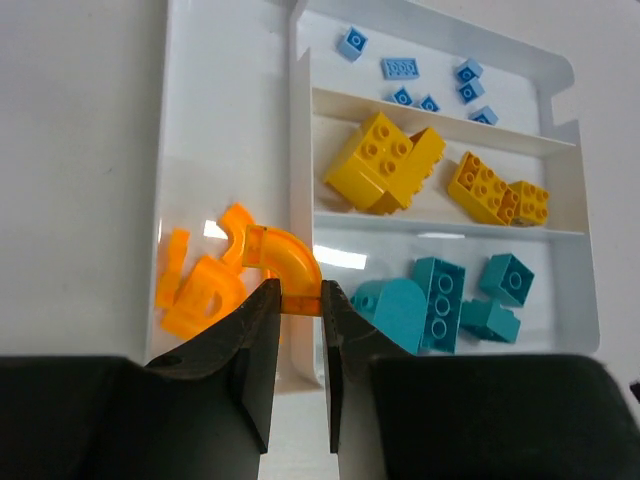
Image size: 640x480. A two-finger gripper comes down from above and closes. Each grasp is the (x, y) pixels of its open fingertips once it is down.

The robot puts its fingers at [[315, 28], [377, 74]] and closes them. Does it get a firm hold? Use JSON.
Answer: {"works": true}

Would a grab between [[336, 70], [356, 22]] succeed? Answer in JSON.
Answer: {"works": false, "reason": "blocked"}

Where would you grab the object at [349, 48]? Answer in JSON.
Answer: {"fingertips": [[327, 31], [370, 63]]}

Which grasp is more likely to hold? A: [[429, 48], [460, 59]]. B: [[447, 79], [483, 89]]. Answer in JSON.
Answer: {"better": "B", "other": "finger_hits_object"}

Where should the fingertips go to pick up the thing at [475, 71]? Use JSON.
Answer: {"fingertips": [[441, 66], [490, 99]]}

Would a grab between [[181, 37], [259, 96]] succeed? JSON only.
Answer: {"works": false, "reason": "misses"}

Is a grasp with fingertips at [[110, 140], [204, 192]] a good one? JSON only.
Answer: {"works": true}

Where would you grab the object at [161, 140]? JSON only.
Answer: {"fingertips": [[134, 177], [182, 182]]}

